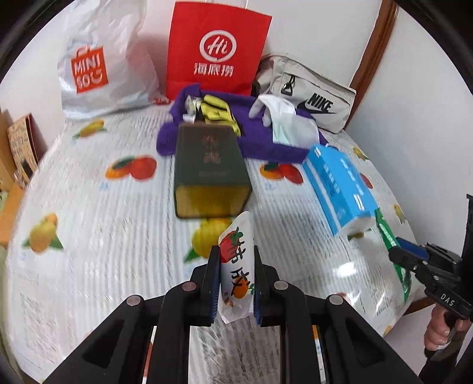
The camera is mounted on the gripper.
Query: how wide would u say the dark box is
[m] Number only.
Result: 0.075
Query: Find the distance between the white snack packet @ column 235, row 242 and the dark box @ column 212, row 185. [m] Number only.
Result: 0.081
